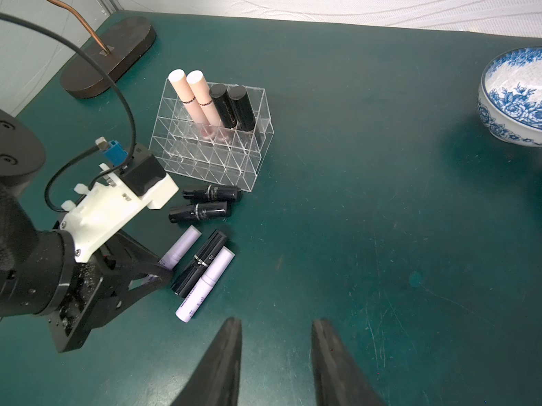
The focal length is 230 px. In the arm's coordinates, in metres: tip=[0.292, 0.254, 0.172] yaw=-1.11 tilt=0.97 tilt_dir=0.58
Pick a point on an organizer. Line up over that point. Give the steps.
Organizer: pixel (212, 167)
Where the gripper would land: (297, 335)
Error right in the image ≈ -0.114 m
Error up in the image ≈ 0.198 m
Image right, in the arm's axes = (cos(yaw), sin(yaw)) = (cos(-1.11), sin(-1.11)) = (0.445, -0.896)
Image up, in the arm's axes = (-sin(yaw), cos(yaw)) = (0.896, 0.445)
Move = error right × image right + error up × image up = -0.114 × (0.445, -0.896) + 0.198 × (0.896, 0.445) = (0.127, 0.190) m
Goal = tip + move = (0.292, 0.254) + (0.127, 0.190) = (0.419, 0.444) m
Distance to move = √(0.127² + 0.190²) = 0.229 m
Lined up to begin with (within 0.02 m)? 0.229 ≥ 0.02, so no
